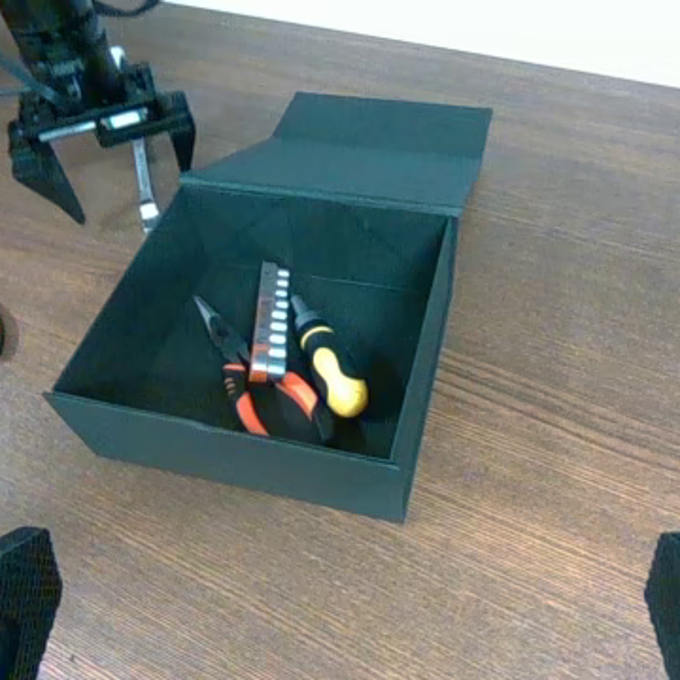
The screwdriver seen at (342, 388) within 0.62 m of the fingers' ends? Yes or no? yes
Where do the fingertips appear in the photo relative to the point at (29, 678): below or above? above
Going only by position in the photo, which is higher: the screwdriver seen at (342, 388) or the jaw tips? the screwdriver seen at (342, 388)
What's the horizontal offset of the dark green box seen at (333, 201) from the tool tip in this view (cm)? left by 1.5 cm
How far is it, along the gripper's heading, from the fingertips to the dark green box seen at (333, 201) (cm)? approximately 34.3 cm
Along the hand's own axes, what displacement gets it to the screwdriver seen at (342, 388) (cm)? left by 0.7 cm / down by 11.8 cm / forward by 26.6 cm
